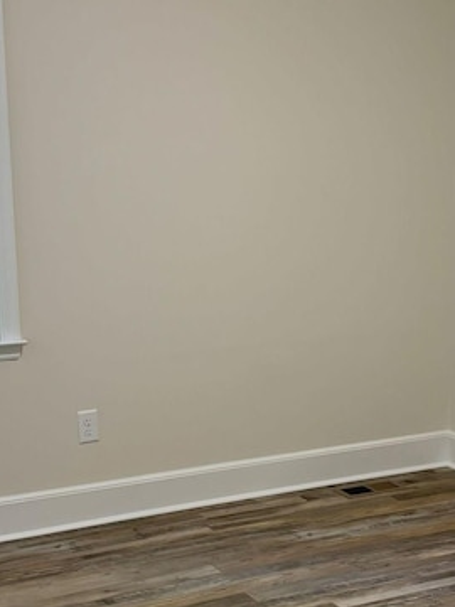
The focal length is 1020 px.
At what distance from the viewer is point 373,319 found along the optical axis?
4443 mm

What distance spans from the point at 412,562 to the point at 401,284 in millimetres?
1419

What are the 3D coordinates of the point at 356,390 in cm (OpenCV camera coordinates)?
(57, 38, 444)

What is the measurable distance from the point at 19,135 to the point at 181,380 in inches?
43.6

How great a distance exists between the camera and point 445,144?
179 inches

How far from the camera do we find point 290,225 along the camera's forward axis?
4234 mm

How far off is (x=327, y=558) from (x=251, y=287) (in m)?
1.18

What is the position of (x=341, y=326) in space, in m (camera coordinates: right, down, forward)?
(0.49, 0.10, 4.37)

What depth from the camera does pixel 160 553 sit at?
364 centimetres

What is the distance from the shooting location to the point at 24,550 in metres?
3.72

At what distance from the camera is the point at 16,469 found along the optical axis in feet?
12.7

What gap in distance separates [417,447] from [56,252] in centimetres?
186

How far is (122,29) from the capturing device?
3866 millimetres

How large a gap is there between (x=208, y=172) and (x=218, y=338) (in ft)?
2.15

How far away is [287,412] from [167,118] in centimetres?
130

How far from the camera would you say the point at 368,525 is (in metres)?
3.88

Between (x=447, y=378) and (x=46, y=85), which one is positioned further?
(x=447, y=378)

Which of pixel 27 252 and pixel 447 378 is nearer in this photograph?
pixel 27 252

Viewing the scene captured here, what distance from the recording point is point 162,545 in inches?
147

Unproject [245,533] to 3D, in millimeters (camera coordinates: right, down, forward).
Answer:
(67, 866, 3821)
